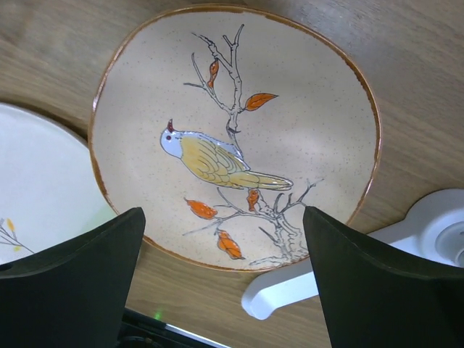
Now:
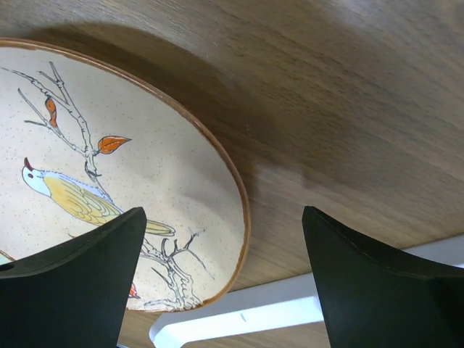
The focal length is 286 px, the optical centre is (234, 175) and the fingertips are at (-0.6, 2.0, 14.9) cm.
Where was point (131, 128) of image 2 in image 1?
[282, 85]
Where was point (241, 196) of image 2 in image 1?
[377, 134]
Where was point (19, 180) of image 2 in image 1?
[156, 143]
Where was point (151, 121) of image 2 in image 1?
[305, 76]
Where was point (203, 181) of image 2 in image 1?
[335, 129]
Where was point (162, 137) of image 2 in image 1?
[308, 91]
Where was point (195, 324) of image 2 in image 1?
[286, 285]
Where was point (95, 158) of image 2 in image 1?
[239, 115]
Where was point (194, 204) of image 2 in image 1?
[319, 154]
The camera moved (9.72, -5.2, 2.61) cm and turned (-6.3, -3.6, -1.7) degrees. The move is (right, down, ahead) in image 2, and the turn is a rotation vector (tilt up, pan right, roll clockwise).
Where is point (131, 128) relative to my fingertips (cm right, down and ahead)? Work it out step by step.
In image 1: (282, 85)
Lens distortion: small
With the camera's turn undone = (282, 85) rotated by (6.3, 3.6, 1.7) degrees = (306, 49)
Shift in x = 306 − 131 = 175 px
Pixels from centre = 306 − 234 = 72 px
Depth = (focal length × move right − pixels from centre × move ahead) ÷ shift = (286 × 9.72 − 72 × 2.61) ÷ 175 = (2779.92 − 187.92) ÷ 175 = 2592 ÷ 175 = 14.8 cm
Right of the camera = (x − centre x) × depth ÷ focal length = (131 − 234) × 14.8 ÷ 286 = -5.3 cm
Down from the camera = (y − centre y) × depth ÷ focal length = (128 − 175) × 14.8 ÷ 286 = -2.4 cm
Offset = (right, down, depth) − fingertips = (-5.3, -2.4, 14.8) − (-0.6, 2.0, 14.9) = (-4.7, -4.4, -0.1) cm
Would closing now pinch that exact spot? no
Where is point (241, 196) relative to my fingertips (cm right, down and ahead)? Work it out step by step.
In image 1: (377, 134)
Lens distortion: small
With the camera's turn undone = (377, 134) rotated by (6.3, 3.6, 1.7) degrees = (405, 104)
Shift in x = 405 − 241 = 164 px
Pixels from centre = 405 − 234 = 171 px
Depth = (focal length × move right − pixels from centre × move ahead) ÷ shift = (286 × 9.72 − 171 × 2.61) ÷ 164 = (2779.92 − 446.31) ÷ 164 = 2333.61 ÷ 164 = 14.2 cm
Right of the camera = (x − centre x) × depth ÷ focal length = (241 − 234) × 14.2 ÷ 286 = 0.3 cm
Down from the camera = (y − centre y) × depth ÷ focal length = (196 − 175) × 14.2 ÷ 286 = 1.0 cm
Offset = (right, down, depth) − fingertips = (0.3, 1.0, 14.2) − (-0.6, 2.0, 14.9) = (0.9, -1.0, -0.7) cm
Would closing now pinch that exact spot? maybe
